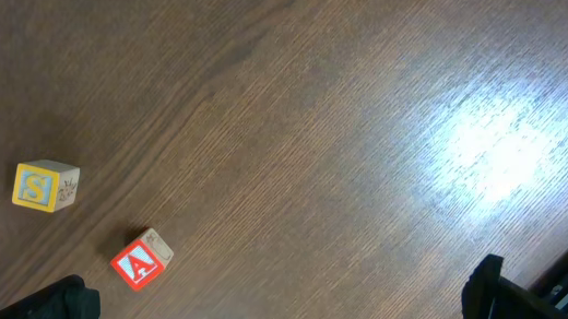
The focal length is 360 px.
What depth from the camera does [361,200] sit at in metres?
0.296

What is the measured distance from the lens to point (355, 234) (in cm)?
29.8

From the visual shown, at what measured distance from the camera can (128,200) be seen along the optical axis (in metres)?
0.279

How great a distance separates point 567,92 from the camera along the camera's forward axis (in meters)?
0.302

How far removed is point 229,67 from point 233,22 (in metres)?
0.034

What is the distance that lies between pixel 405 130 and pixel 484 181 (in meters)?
0.081

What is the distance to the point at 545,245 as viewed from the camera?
314 millimetres

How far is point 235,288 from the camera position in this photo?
0.294 m

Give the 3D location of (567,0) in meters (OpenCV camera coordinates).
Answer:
(0.223, -0.125, 0.295)

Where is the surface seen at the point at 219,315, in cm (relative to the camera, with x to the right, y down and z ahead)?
(-5.6, 13.3, 29.5)

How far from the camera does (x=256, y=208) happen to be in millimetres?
289

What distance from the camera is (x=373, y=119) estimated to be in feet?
0.952

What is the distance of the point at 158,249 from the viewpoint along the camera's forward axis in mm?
266

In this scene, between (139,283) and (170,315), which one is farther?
(170,315)

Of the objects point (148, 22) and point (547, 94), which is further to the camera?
point (547, 94)

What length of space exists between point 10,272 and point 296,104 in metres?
0.274

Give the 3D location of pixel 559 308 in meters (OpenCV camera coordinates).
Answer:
(0.230, 0.125, 0.306)

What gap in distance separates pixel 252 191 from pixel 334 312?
127mm

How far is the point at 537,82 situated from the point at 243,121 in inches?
9.48

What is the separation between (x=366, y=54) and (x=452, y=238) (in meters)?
0.170
